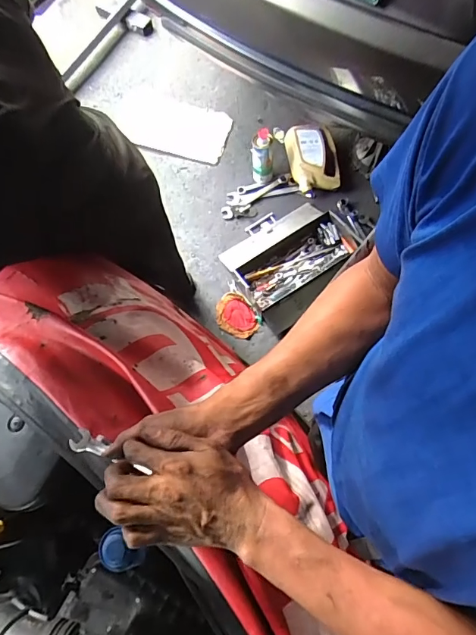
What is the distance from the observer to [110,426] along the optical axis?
0.567 metres

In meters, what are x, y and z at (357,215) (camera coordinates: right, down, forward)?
(0.508, -0.434, 1.912)

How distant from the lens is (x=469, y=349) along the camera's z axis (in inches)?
10.04

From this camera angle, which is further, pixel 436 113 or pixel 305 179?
pixel 305 179

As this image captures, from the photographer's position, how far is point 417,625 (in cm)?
34.5

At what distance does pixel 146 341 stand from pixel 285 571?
1.239 feet

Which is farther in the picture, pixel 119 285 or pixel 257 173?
pixel 257 173

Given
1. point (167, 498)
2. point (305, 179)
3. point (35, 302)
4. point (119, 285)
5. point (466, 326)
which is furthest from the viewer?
point (305, 179)

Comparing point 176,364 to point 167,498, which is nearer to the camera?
point 167,498

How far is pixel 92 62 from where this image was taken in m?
2.275

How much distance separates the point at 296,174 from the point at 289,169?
11.7 cm

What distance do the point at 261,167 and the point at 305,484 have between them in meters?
1.529

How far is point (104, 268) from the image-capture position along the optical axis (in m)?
0.805

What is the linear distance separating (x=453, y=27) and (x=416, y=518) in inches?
47.50

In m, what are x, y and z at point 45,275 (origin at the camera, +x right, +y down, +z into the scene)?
(-0.302, -0.066, 0.704)

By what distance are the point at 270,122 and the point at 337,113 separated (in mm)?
699

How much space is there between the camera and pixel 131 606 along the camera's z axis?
25.06 inches

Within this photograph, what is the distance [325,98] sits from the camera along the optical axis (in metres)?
1.392

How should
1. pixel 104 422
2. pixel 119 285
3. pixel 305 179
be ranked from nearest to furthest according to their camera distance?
pixel 104 422
pixel 119 285
pixel 305 179

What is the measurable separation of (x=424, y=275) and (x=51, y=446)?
19.11 inches

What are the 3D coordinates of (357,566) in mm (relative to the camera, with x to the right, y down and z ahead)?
(101, 211, 382)

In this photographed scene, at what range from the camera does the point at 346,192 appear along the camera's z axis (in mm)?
1958

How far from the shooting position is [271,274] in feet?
5.920
